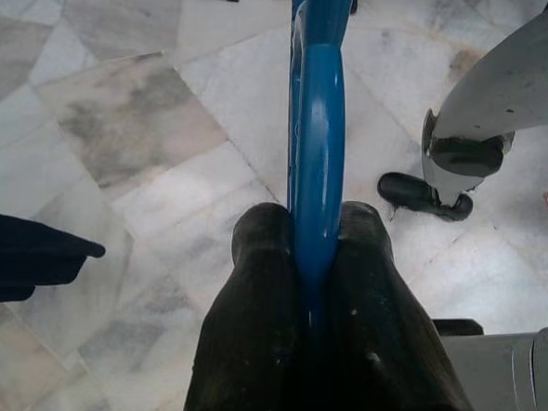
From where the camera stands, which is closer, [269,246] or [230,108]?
[269,246]

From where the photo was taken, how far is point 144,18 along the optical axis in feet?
3.065

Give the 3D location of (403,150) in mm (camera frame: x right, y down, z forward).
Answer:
(278, -117, 798)

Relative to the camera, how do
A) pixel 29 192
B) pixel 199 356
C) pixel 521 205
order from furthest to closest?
pixel 29 192 → pixel 521 205 → pixel 199 356

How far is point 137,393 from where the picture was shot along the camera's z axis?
2.469 feet

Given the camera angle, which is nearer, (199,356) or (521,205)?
(199,356)

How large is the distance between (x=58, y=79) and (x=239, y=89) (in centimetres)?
46.3

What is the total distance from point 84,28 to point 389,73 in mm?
761

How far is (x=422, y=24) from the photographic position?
0.864 metres

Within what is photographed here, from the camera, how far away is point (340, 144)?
0.071 meters

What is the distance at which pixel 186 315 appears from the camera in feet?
2.534

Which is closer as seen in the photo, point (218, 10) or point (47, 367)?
point (47, 367)

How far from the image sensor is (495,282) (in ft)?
2.370

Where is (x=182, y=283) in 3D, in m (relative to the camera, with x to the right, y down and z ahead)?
(-0.192, 0.165, 0.786)

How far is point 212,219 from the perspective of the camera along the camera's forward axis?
807 millimetres

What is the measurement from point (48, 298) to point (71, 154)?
1.092 ft

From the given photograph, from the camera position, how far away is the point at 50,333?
0.800 meters

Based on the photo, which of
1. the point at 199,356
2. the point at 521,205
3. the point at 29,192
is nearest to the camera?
the point at 199,356

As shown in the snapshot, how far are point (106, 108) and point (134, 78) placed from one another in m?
0.098

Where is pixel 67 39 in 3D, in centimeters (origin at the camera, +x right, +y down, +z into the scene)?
(-52.2, -41.9, 94.7)

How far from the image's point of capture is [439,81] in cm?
82.9

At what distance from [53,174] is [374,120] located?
752 mm

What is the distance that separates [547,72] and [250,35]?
737 mm
